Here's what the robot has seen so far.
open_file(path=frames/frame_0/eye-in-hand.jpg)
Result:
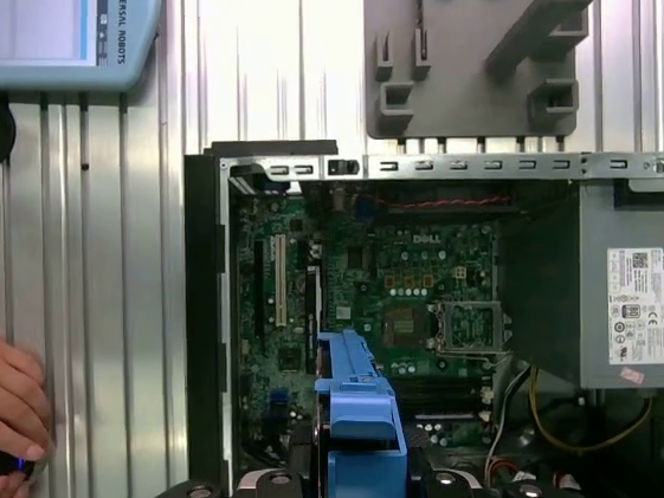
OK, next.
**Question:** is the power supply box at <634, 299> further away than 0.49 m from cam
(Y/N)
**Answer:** N

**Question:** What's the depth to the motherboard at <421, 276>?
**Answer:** The motherboard at <421, 276> sits about 0.452 m away.

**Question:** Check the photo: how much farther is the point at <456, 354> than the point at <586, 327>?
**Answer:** The point at <456, 354> is 0.135 m farther back.

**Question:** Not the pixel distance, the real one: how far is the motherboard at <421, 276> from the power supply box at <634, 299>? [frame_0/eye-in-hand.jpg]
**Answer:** About 0.181 m, straight-line.

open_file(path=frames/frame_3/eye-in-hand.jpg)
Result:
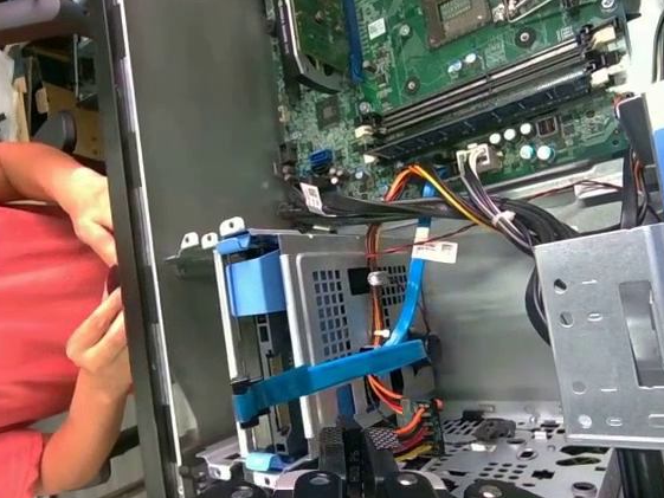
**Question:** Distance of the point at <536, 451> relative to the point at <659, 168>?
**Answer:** It's about 0.177 m.

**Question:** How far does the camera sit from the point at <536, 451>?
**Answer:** 0.241 m or so.

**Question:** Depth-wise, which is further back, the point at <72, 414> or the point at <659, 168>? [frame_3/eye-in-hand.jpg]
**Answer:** That would be the point at <72, 414>.

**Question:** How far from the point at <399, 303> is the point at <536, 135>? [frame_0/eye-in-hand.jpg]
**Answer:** About 0.219 m.

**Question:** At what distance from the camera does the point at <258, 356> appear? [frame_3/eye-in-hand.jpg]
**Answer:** Maybe 0.229 m.

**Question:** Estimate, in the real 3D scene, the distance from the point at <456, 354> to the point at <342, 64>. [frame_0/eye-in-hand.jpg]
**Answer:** Somewhere around 0.307 m.

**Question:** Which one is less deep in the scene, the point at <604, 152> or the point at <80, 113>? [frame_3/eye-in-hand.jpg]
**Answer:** Should be the point at <604, 152>.

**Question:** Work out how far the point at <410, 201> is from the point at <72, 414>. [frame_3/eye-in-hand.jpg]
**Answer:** They're about 0.554 m apart.

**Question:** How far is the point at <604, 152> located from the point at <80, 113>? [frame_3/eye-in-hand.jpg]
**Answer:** Approximately 2.263 m.

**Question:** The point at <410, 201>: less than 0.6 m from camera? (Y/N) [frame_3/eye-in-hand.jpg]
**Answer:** Y

